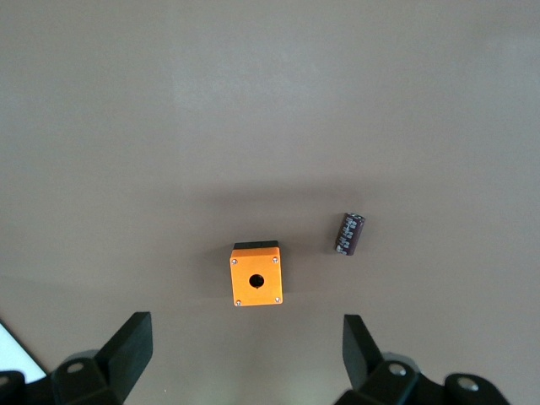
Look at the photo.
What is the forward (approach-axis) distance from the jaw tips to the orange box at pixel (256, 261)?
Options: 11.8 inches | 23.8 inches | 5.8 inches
11.8 inches
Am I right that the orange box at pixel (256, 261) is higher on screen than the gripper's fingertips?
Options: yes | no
yes
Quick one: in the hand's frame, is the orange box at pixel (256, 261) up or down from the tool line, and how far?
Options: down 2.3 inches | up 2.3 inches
down 2.3 inches
